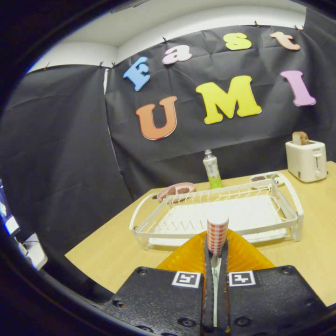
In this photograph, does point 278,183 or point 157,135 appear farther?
point 157,135

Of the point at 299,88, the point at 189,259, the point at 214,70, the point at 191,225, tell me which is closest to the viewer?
the point at 189,259

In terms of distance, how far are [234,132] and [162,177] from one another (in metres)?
0.572

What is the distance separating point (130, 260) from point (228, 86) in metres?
1.027

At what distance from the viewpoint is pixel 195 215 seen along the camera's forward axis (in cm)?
47.4

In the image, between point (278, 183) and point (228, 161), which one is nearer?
point (278, 183)

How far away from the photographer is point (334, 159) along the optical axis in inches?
18.10

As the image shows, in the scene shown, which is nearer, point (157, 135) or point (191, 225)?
point (191, 225)

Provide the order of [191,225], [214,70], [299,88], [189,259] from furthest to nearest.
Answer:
[214,70] → [299,88] → [191,225] → [189,259]

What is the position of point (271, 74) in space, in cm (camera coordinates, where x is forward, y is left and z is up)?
(55.5, -53.7, 66.8)

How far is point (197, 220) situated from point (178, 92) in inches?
33.37

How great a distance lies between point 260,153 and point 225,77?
57.2cm

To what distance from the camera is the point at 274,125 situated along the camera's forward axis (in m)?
0.635

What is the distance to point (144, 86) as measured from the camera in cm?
94.2

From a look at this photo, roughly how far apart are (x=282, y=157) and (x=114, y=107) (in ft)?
4.137

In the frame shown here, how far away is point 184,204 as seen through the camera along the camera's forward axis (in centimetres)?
61.3

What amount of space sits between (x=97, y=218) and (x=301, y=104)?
1.549 meters

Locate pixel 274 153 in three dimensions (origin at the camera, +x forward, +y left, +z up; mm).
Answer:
(677, -584, 101)

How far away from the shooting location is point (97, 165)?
3.371ft

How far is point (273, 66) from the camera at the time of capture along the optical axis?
529 millimetres

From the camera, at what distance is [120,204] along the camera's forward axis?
1.103m

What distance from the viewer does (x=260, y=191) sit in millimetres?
464

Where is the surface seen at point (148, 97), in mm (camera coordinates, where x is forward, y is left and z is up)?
(946, 174, 561)
